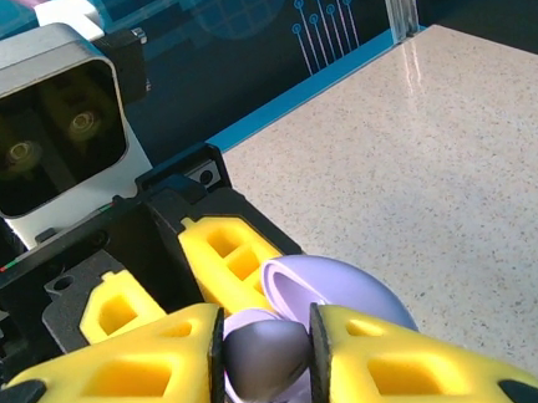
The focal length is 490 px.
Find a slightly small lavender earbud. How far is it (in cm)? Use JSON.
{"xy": [265, 353], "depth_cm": 8.2}
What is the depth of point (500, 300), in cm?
45.7
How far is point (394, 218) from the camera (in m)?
0.574
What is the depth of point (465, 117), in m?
0.668
